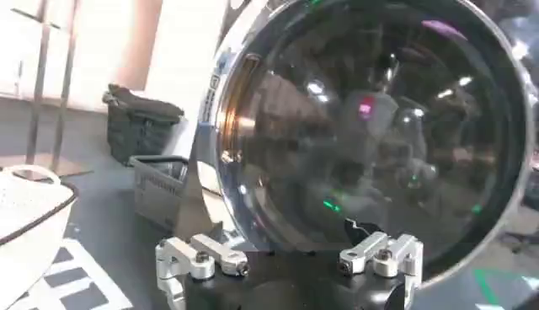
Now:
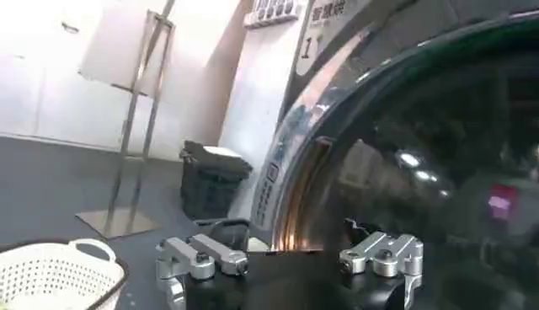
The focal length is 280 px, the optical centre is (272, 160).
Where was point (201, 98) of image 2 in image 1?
[120, 40]
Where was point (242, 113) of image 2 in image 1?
[170, 57]
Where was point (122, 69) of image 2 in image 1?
out of view
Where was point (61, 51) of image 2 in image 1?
out of view
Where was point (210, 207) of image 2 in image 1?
[141, 151]
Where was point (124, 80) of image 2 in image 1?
[29, 6]
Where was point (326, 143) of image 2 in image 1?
[254, 59]
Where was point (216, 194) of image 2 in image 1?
[148, 137]
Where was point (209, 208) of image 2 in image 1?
[140, 151]
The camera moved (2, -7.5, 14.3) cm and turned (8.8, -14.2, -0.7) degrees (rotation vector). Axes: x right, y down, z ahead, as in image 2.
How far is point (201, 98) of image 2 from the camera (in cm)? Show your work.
In image 1: (120, 40)
Lens distortion: small
Corrected for the turn = (120, 40) rotated by (-8.8, 14.2, 0.7) degrees = (207, 95)
Shift in x = 207 - 201 = 6 px, too small to triangulate
Depth by eye: about 345.0 cm
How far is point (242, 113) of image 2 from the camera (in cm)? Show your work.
In image 1: (170, 57)
Lens distortion: small
Corrected for the turn = (170, 57) rotated by (-8.8, 14.2, 0.7) degrees = (247, 107)
Shift in y = 107 - 113 = -6 px, too small to triangulate
Depth by eye: about 201.1 cm
